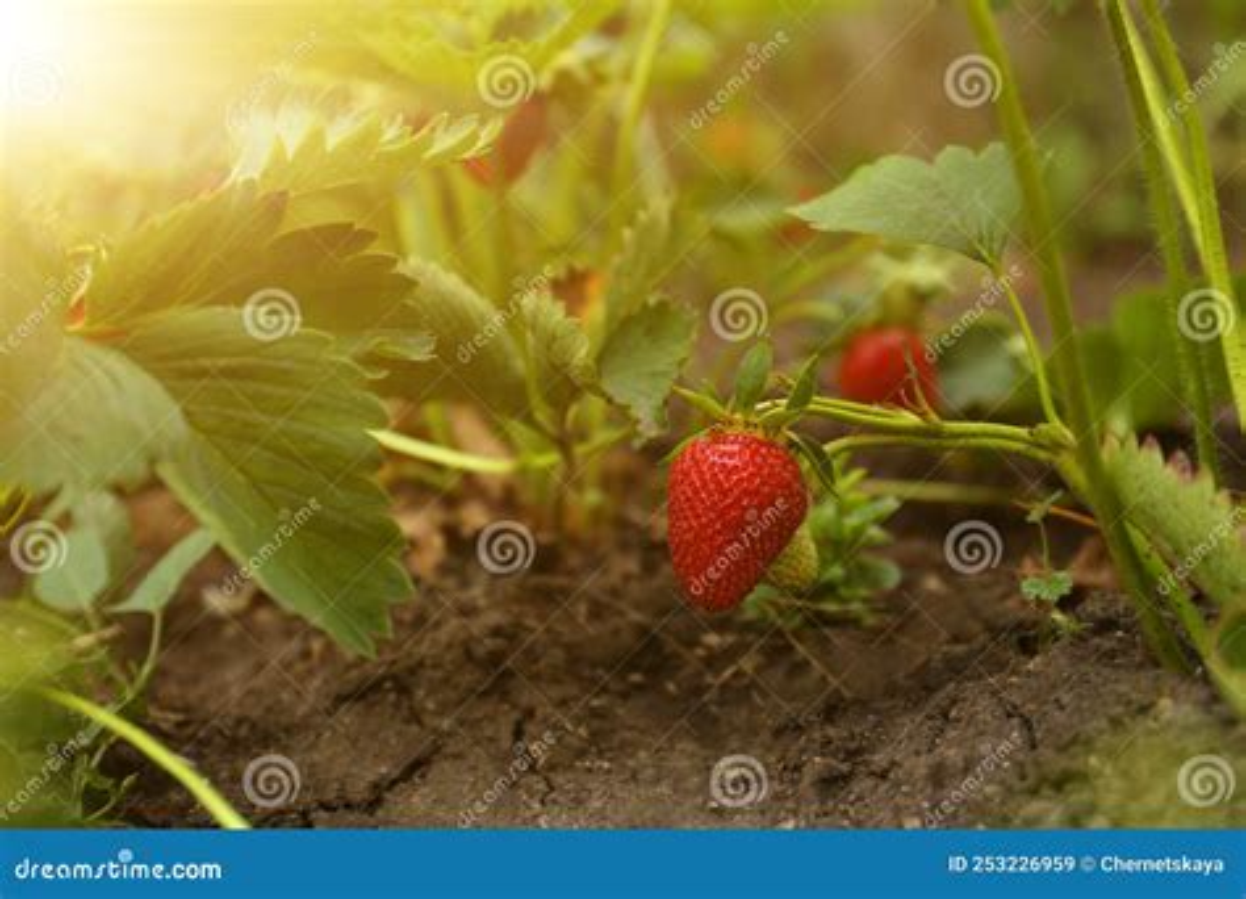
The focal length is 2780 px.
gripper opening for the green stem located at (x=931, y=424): 0.003 m
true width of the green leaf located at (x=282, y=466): 0.044 m
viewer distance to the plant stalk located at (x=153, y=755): 0.607 m
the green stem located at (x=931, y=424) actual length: 0.064 m
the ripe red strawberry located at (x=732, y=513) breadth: 0.027 m
